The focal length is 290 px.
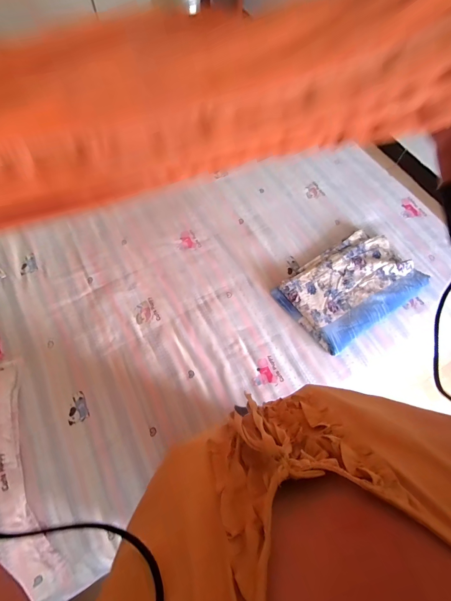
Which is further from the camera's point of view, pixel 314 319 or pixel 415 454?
pixel 314 319

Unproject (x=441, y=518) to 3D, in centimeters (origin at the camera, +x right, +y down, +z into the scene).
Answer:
(12.8, 12.9, 17.1)

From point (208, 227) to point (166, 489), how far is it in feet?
3.563

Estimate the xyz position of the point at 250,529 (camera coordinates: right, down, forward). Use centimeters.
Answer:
(1.6, 15.1, 19.0)

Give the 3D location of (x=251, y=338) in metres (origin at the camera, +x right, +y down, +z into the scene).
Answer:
(0.095, 0.138, 1.048)

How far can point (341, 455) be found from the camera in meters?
0.222

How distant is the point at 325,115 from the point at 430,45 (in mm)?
110

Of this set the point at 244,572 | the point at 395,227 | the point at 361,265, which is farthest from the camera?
the point at 395,227

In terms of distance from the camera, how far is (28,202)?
0.211 metres

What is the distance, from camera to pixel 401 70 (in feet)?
0.810

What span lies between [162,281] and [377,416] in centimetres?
94.8

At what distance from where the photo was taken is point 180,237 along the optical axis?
3.975ft

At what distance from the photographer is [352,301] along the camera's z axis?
105.5 centimetres

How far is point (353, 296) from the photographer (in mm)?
1063

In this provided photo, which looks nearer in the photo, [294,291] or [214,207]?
[294,291]

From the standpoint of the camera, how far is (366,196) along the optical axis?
1317mm

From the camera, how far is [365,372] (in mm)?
999

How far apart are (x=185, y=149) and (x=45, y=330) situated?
1056mm

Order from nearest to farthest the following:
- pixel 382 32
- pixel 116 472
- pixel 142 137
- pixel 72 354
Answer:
1. pixel 142 137
2. pixel 382 32
3. pixel 116 472
4. pixel 72 354

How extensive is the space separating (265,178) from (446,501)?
1.419m

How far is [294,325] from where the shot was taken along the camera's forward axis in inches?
42.18

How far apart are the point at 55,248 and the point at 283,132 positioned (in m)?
1.202

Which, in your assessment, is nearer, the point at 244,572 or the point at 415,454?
the point at 244,572
